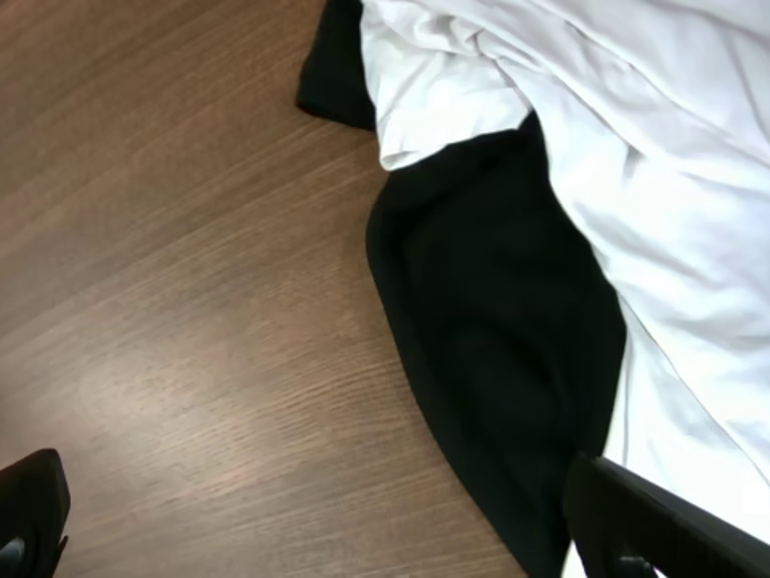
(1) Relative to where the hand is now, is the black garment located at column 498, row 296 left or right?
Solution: right
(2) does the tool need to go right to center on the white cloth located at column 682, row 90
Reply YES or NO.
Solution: YES
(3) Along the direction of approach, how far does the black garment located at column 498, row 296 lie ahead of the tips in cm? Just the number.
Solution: 14.9
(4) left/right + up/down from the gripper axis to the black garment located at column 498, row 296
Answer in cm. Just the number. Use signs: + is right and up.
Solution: (7.9, -3.4)
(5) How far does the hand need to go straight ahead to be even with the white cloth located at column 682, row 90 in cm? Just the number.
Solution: 15.9
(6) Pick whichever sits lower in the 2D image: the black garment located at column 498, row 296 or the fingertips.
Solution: the fingertips
